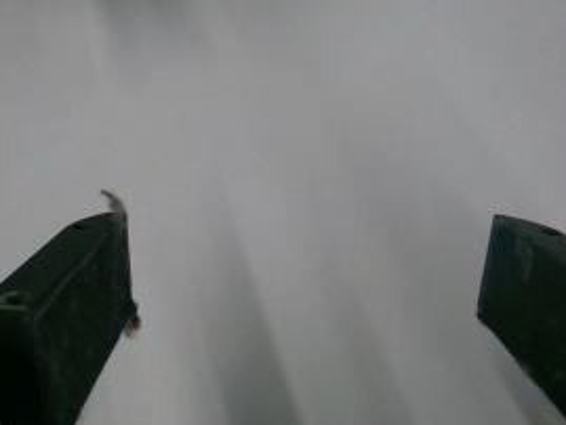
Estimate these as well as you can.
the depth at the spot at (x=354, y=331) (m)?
0.141 meters
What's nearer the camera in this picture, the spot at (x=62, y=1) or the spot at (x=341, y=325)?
the spot at (x=341, y=325)
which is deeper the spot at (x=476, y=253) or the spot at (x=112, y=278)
the spot at (x=476, y=253)
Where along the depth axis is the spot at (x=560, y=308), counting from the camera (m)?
0.079 meters
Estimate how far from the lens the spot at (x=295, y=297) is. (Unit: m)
0.148 meters
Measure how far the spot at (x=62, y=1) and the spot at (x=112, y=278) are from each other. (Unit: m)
0.218 meters
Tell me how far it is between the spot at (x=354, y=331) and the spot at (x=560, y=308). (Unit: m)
0.070 meters
